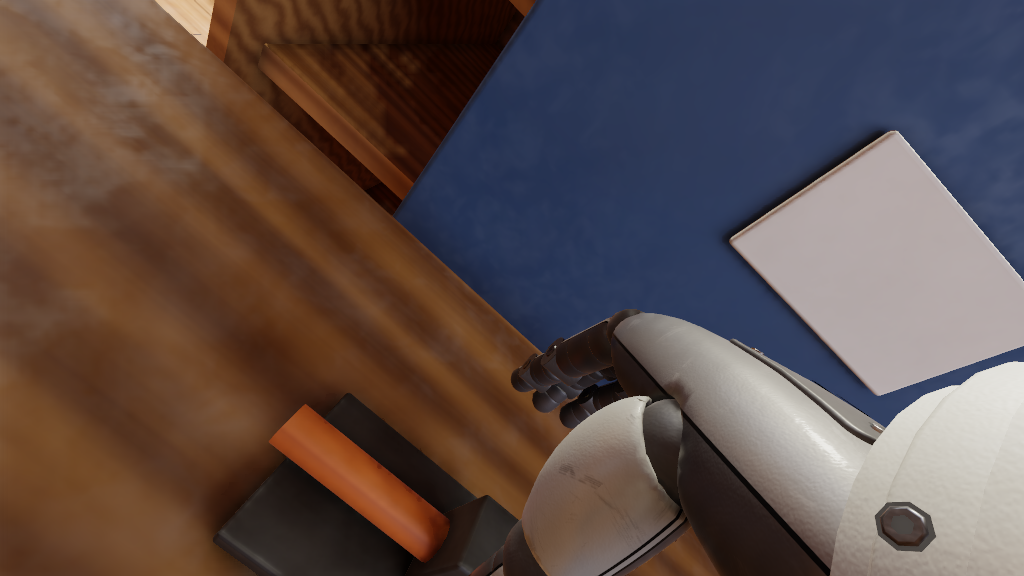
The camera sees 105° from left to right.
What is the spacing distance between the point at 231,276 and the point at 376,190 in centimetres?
132.5

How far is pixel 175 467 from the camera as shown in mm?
169

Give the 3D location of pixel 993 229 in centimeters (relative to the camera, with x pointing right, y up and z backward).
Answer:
(41.5, 5.0, -34.5)

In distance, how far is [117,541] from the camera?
14.8 centimetres

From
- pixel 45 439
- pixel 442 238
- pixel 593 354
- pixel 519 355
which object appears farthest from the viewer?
pixel 442 238

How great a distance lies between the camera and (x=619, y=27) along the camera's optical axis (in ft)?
1.18

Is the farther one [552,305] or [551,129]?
[552,305]

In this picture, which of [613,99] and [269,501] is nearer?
[269,501]

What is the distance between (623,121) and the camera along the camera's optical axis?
39.5 centimetres

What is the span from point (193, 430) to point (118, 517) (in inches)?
1.45

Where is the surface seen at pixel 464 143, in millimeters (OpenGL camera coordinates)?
(-55, 166, -460)

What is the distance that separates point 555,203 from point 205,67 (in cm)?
33.2

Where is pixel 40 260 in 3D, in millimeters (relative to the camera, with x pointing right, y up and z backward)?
(-213, 12, -180)

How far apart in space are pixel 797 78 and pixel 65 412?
1.665 feet

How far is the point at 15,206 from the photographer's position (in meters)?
0.19

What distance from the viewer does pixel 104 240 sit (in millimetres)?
200

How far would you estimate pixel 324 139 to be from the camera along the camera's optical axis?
939 millimetres

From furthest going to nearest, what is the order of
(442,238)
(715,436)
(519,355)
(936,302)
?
(442,238) → (936,302) → (519,355) → (715,436)

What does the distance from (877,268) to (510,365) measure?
14.13 inches

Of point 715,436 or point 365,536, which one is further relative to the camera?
point 365,536

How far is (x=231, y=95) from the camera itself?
30.7 cm

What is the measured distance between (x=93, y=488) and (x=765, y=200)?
1.634 feet

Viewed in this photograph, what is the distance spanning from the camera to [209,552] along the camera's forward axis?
0.16 m
